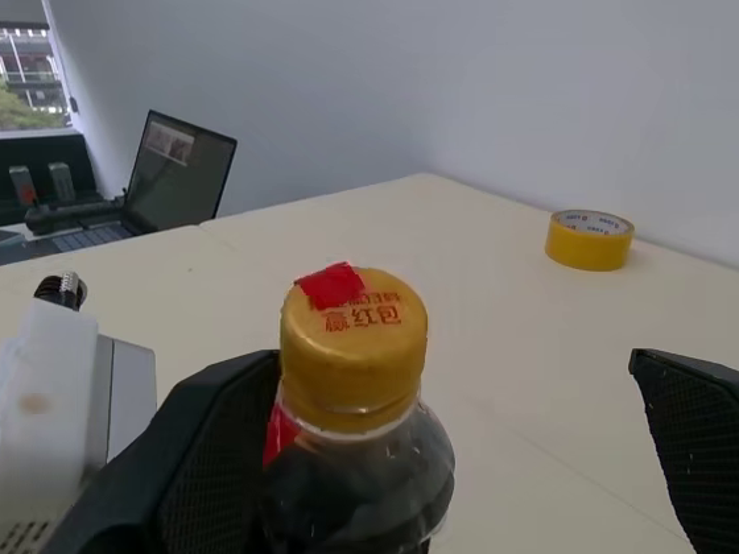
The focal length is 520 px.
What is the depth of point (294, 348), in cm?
9.0
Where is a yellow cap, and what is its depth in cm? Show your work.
Position in the image: (353, 356)
Edge pixels: (281, 350), (425, 350)
Size in the image = 425 − 281 = 144 px
True size ≈ 2.6 cm
Distance = focal length × true size / size in the image = 520 × 2.6 / 144 = 9.4 cm
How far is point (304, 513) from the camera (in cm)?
9.6
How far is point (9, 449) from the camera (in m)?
0.081
